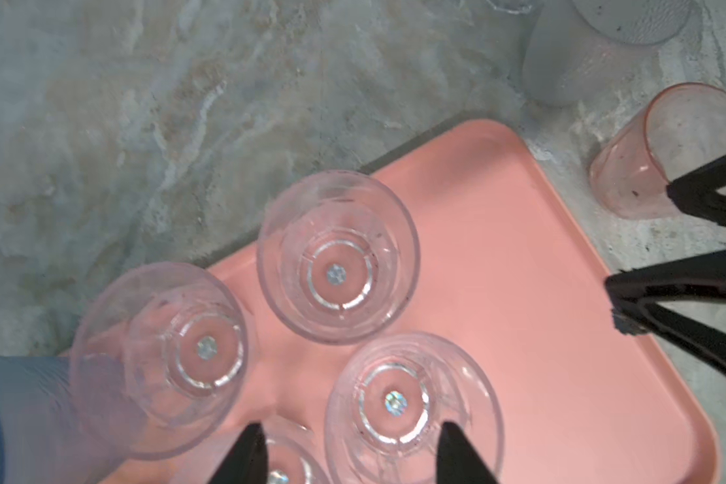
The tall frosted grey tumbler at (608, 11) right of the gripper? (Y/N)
Y
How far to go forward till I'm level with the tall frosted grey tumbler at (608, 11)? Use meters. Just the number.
0.218
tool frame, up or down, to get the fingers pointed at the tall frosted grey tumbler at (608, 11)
up
